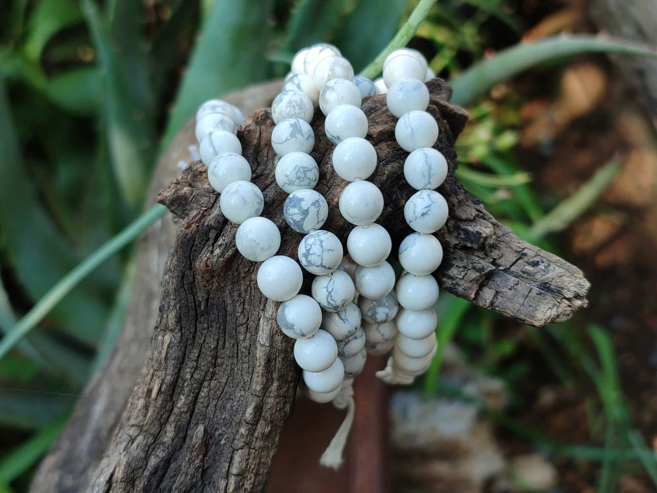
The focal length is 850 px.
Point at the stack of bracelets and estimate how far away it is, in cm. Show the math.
Pixel: (360, 273)
Edges: (314, 46), (340, 461)
Apparent span = √((340 - 314)² + (461 - 46)²) = 416 px
Physical span ≈ 7.6 cm
Distance = focal length × physical span / apparent span = 850 × 7.6 / 416 = 15.5 cm
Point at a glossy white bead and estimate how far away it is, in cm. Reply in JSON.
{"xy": [280, 278], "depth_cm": 14.9}
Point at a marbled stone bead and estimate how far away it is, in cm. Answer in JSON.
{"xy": [420, 254], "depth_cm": 15.4}
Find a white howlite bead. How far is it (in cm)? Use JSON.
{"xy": [416, 130], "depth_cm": 15.4}
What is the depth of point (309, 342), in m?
0.154
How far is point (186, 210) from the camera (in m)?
0.158
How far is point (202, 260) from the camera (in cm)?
15.3
